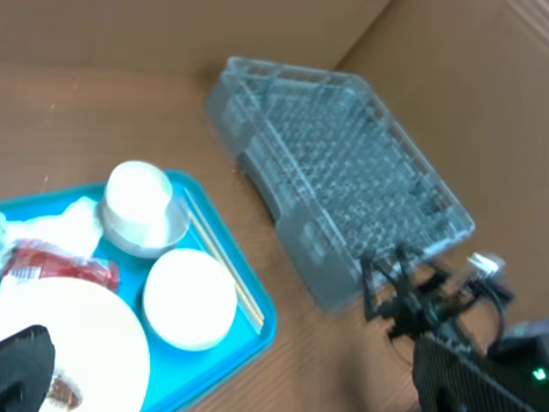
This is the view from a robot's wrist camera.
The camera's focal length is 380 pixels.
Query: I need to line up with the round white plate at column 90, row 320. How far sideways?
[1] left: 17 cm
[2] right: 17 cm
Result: [1]
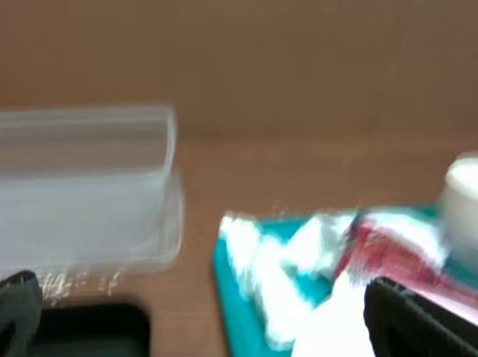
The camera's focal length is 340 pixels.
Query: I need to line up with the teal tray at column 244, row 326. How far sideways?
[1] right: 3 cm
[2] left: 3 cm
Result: [1]
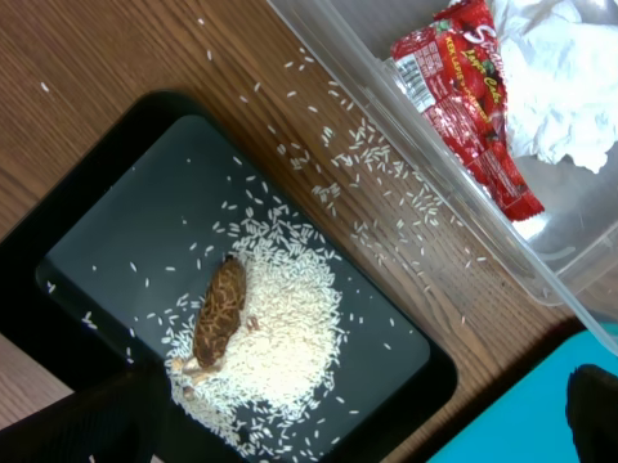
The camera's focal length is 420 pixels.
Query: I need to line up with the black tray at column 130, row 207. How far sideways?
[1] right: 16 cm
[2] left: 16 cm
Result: [2]
